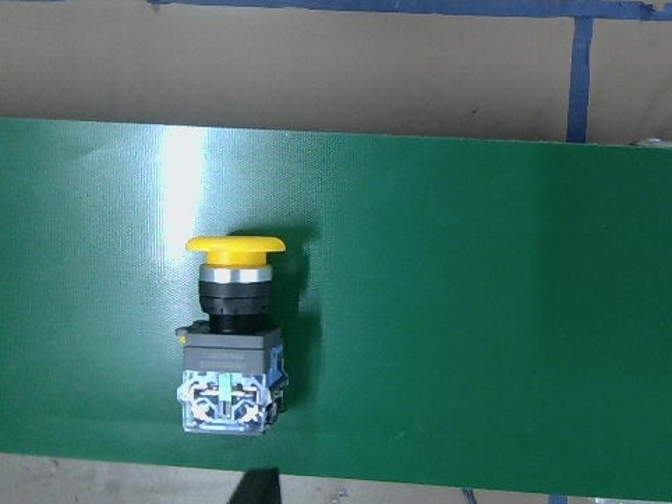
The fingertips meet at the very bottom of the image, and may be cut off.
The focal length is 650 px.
Forward distance along the gripper's axis, fingertips to the yellow cap in inches?
Answer: approx. 4.4 inches
What side-to-side motion aligns the claw with the yellow cap in inches?
Answer: left: 3.7 inches
Vertically, in the tool's frame, how far is it from the tool tip's line to the yellow cap in inches?
Answer: up: 1.7 inches
